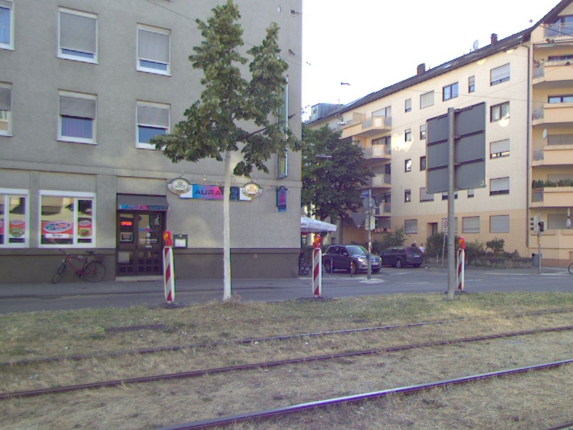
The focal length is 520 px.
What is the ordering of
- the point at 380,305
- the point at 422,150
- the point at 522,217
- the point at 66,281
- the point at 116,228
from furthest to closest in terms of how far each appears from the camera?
the point at 522,217
the point at 116,228
the point at 66,281
the point at 422,150
the point at 380,305

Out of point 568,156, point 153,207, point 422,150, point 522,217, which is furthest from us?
point 522,217

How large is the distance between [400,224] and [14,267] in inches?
1460

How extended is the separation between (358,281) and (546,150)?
2224 centimetres

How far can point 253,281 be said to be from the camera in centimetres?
1833

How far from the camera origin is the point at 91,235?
753 inches

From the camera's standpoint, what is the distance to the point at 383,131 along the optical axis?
2065 inches

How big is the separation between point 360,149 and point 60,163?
110 ft

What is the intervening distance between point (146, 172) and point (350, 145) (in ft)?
99.6

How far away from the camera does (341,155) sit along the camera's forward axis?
157ft

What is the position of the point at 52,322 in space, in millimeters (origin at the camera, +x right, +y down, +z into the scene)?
(-3450, 1550, 8194)

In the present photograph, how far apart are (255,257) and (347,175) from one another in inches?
1117

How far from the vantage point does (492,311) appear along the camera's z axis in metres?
9.35

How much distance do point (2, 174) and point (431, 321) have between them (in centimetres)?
1528

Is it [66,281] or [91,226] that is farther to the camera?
[91,226]

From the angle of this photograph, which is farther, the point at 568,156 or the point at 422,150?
the point at 568,156

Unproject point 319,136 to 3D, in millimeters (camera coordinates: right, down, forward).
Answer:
(3174, -7029, 49226)

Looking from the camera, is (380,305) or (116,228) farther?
(116,228)

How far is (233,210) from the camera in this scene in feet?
69.7

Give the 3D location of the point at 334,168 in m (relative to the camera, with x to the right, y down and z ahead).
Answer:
(4.35, -3.97, 46.57)

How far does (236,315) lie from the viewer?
8927mm

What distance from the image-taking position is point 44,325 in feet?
26.4

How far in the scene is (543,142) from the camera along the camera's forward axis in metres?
34.2
